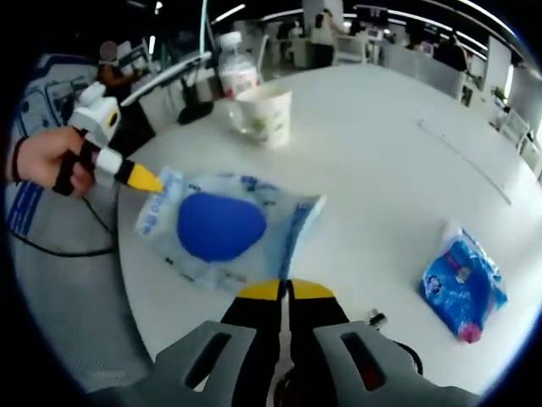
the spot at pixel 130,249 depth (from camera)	7.0 in.
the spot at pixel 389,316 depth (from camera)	4.2 in.
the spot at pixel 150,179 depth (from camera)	6.6 in.
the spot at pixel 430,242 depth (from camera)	5.4 in.
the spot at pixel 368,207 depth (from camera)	7.0 in.
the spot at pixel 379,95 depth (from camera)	14.5 in.
